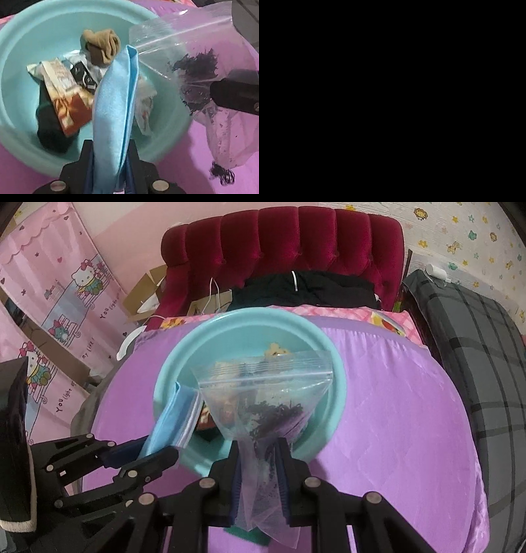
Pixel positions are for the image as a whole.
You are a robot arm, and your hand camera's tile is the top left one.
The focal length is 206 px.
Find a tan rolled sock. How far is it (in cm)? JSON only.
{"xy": [100, 45], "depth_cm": 28.6}
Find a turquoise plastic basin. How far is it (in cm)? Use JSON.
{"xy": [0, 62], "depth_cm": 24.2}
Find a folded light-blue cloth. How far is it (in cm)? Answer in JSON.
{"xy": [116, 110], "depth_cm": 11.0}
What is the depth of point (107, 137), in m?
0.107
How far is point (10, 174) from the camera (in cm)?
24.9
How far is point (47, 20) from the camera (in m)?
0.297
